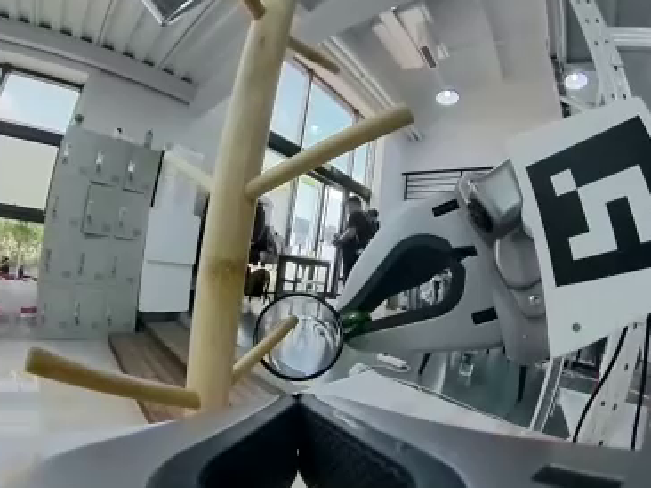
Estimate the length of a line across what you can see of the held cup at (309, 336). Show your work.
Actual span ≈ 5.6 cm
Endpoints: (253, 336), (342, 336)
Apparent span = 342 - 253 = 89 px
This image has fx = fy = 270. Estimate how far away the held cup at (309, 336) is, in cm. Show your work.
Depth = focal length × actual span / apparent span = 270 × 5.6 / 89 = 17.0 cm
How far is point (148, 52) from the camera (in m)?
2.203
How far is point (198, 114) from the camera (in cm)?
300.7
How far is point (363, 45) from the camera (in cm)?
437.0
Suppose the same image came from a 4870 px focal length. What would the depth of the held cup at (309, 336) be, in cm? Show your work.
Depth = focal length × actual span / apparent span = 4870 × 5.6 / 89 = 306.4 cm
